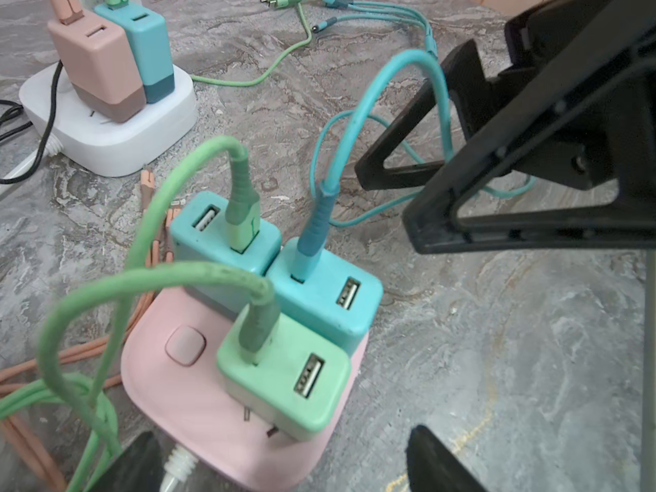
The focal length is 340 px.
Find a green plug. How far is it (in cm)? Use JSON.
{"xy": [280, 385], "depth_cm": 10.6}
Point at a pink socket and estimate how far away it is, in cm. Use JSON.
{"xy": [184, 396], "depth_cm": 14.5}
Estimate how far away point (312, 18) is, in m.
0.385
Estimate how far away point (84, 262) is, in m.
0.206
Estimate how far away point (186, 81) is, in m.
0.256
